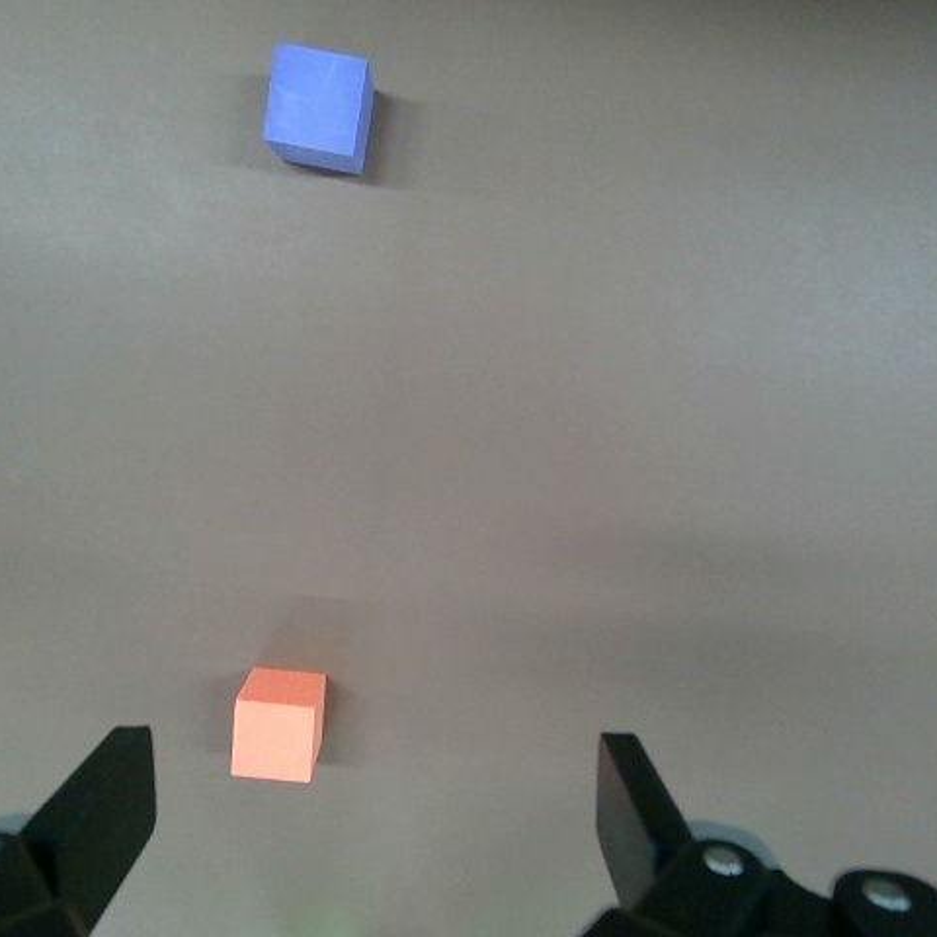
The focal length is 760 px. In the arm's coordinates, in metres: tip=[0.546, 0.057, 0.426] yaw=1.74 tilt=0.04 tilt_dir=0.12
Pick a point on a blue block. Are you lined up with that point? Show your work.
Blue block: pixel (321, 96)
Going straight down, the gripper lands at: (414, 460)
Offset right in the picture ≈ -0.056 m
Offset up in the picture ≈ 0.248 m
Picture right, in the arm's axes = (cos(yaw), sin(yaw)) = (cos(1.74), sin(1.74)) = (-0.168, 0.986)
Picture up, in the arm's axes = (-sin(yaw), cos(yaw)) = (-0.986, -0.168)
Move = offset right × picture right + offset up × picture up = -0.056 × (-0.168, 0.986) + 0.248 × (-0.986, -0.168) = (-0.235, -0.097) m
Target = tip + move = (0.546, 0.057) + (-0.235, -0.097) = (0.311, -0.040) m
Length of the move = √((-0.235)² + (-0.097)²) = 0.254 m
Lined up (within 0.02 m)? 0.254 ≥ 0.02, so no
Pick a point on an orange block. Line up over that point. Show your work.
Orange block: pixel (278, 713)
Going straight down, the gripper lands at: (414, 460)
Offset right in the picture ≈ -0.103 m
Offset up in the picture ≈ -0.184 m
Picture right, in the arm's axes = (cos(yaw), sin(yaw)) = (cos(1.74), sin(1.74)) = (-0.168, 0.986)
Picture up, in the arm's axes = (-sin(yaw), cos(yaw)) = (-0.986, -0.168)
Move = offset right × picture right + offset up × picture up = -0.103 × (-0.168, 0.986) + (-0.184) × (-0.986, -0.168) = (0.199, -0.071) m
Target = tip + move = (0.546, 0.057) + (0.199, -0.071) = (0.745, -0.014) m
Length of the move = √(0.199² + (-0.071)²) = 0.211 m
Lined up to begin with (within 0.02 m)? 0.211 ≥ 0.02, so no
